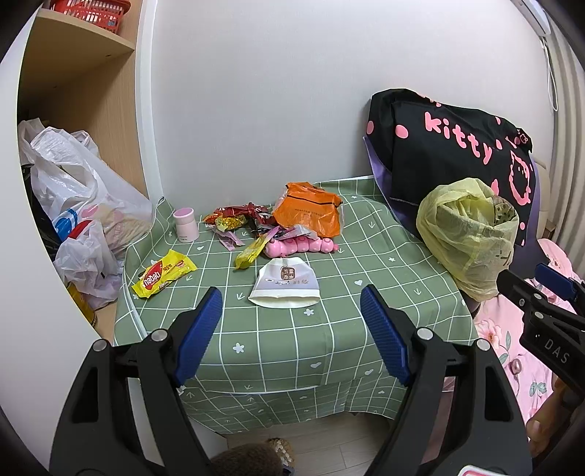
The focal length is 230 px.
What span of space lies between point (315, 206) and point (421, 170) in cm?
28.0

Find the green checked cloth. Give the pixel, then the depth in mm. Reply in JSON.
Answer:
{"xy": [278, 330], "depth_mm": 275}

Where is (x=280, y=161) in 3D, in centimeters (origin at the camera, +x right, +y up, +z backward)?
(-2.1, 18.5, -54.1)

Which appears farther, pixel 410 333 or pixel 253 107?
pixel 253 107

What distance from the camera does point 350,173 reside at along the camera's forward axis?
586 millimetres

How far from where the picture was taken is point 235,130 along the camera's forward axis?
1.588ft

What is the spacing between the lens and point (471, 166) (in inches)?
17.77

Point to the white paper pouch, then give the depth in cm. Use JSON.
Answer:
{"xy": [286, 288], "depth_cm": 31.7}

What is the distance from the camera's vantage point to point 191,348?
0.236ft

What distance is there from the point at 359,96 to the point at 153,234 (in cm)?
58.5

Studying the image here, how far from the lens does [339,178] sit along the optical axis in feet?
1.93

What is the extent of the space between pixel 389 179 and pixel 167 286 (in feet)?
1.76

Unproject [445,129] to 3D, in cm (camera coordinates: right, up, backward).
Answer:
(42.1, 28.6, -44.6)

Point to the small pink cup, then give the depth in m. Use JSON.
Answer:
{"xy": [185, 224], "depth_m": 0.454}

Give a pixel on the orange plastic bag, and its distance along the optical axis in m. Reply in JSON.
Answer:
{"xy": [309, 213], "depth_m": 0.455}

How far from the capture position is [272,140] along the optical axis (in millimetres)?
512

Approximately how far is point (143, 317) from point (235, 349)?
0.539 ft

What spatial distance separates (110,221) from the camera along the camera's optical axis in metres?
0.28

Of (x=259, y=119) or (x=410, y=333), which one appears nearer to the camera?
(x=410, y=333)

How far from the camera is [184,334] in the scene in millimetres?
72

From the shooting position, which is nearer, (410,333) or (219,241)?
(410,333)

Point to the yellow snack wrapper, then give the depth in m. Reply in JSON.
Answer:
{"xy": [163, 274], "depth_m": 0.352}
